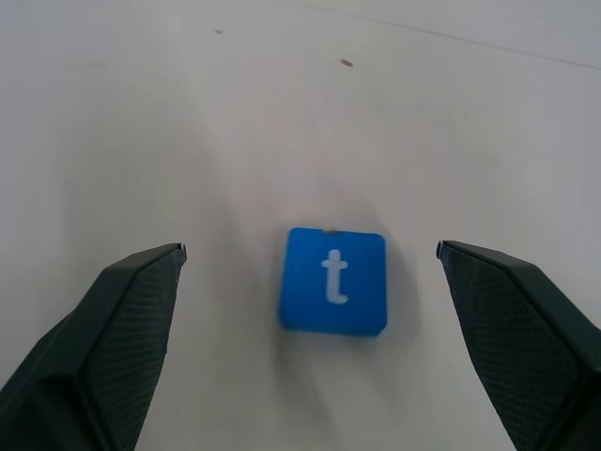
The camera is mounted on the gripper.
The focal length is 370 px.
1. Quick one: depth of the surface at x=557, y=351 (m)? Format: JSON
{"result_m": 0.059}
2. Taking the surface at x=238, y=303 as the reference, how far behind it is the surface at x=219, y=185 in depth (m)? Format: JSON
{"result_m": 0.023}
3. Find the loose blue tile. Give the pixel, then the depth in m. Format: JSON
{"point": [332, 279], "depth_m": 0.108}
